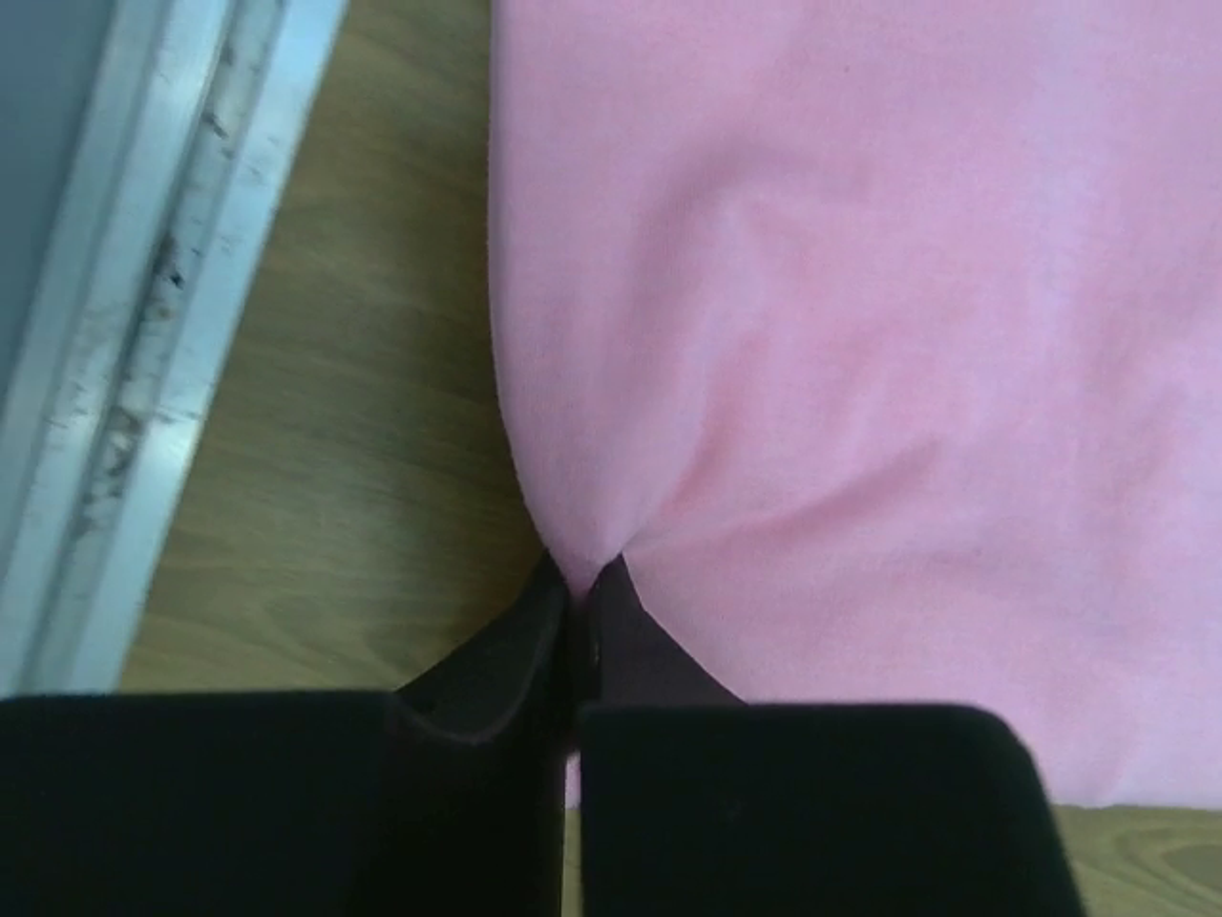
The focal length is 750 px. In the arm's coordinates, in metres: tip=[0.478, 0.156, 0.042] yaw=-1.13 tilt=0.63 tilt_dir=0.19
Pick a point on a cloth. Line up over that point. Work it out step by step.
Cloth: at (860, 272)
Where the gripper would land: (587, 550)
Gap right in the image ~ 0.061 m
Gap up in the image ~ 0.053 m
Image right, in the arm's axes = (cos(yaw), sin(yaw)) = (cos(-1.13), sin(-1.13)) = (0.427, -0.904)
Image up, in the arm's axes = (-sin(yaw), cos(yaw)) = (0.904, 0.427)
Move = gap right * image right + gap up * image up = 0.061 * (0.427, -0.904) + 0.053 * (0.904, 0.427) = (0.074, -0.033) m
New position = tip + move = (0.478, 0.156) + (0.074, -0.033) = (0.552, 0.123) m
Length of the move = sqrt(0.074**2 + (-0.033)**2) = 0.081 m
Already lined up (within 0.02 m)? 0.081 >= 0.02, so no
